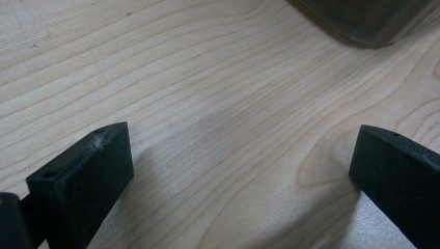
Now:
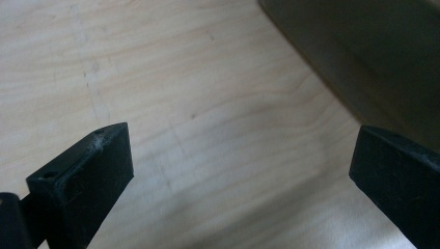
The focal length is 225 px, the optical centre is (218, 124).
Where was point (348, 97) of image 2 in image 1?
out of view
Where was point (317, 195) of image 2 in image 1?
[256, 69]
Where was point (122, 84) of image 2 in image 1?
out of view
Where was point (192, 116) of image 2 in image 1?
[128, 15]
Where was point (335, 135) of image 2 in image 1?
[274, 20]
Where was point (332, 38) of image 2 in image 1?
out of view
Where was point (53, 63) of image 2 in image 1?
out of view
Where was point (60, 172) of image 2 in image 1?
on the gripper
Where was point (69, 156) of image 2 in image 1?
on the gripper
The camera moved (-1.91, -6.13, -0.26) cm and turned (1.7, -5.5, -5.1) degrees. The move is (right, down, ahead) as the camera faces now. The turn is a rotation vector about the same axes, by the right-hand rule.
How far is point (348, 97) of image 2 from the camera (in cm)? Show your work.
Same point in image 1: out of view, so can't triangulate
Depth by eye ≈ 14.6 cm
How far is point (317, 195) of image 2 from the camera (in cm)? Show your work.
Same point in image 1: (256, 69)
Lens distortion: small
Without the rotation = (256, 69) rotated by (-1.7, 5.5, 5.1) degrees = (283, 79)
Shift in y = 79 − 195 = -116 px
Pixels from centre = 79 − 124 = -45 px
Depth = (focal length × move down − pixels from centre × move ahead) / shift = (225 × (-6.13) − (-45) × (-0.26)) / (-116) = (-1379.25 − 11.7) / (-116) = -1390.95 / (-116) = 12.0 cm
